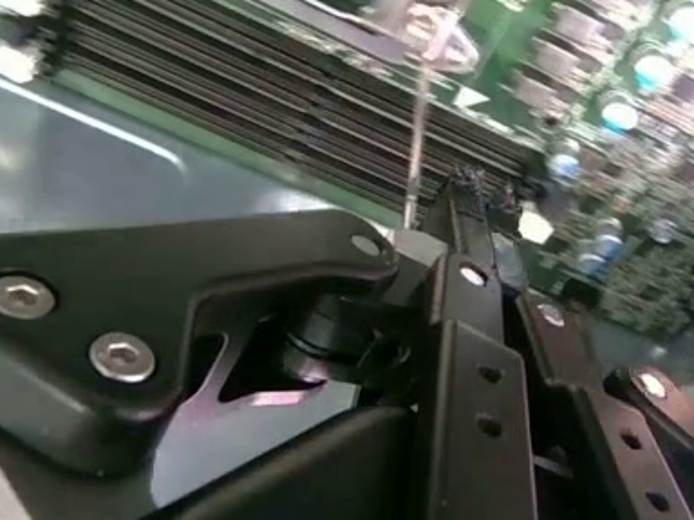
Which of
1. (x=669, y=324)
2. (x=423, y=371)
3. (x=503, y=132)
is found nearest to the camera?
(x=423, y=371)

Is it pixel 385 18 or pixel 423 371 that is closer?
pixel 423 371

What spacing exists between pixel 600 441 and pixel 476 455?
22 millimetres

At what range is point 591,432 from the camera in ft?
0.289

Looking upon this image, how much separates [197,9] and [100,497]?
6.06 inches

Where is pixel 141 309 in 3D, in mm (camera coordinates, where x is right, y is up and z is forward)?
(-22, -5, 80)

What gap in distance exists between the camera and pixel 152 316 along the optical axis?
0.260 feet

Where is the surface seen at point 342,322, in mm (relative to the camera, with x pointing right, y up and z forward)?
(0, -9, 107)

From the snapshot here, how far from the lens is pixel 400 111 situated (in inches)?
8.00

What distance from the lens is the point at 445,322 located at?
9.7 cm

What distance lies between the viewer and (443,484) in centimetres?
6.8

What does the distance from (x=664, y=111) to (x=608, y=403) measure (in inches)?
4.84

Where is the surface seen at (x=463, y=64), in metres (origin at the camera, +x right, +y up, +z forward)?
(0.031, 0.053, 0.191)

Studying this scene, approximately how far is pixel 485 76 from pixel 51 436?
0.155 m

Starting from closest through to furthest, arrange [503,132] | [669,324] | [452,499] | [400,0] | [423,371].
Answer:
[452,499] < [423,371] < [400,0] < [503,132] < [669,324]

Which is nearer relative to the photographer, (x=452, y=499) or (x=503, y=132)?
(x=452, y=499)

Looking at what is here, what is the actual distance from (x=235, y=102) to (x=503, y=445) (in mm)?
156

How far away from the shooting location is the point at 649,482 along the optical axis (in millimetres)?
82

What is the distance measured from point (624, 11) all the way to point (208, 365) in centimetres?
14.0

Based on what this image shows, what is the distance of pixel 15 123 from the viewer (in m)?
0.207

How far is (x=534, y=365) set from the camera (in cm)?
10.6

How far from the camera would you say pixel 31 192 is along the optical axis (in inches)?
7.60

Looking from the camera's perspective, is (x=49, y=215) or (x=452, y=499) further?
(x=49, y=215)
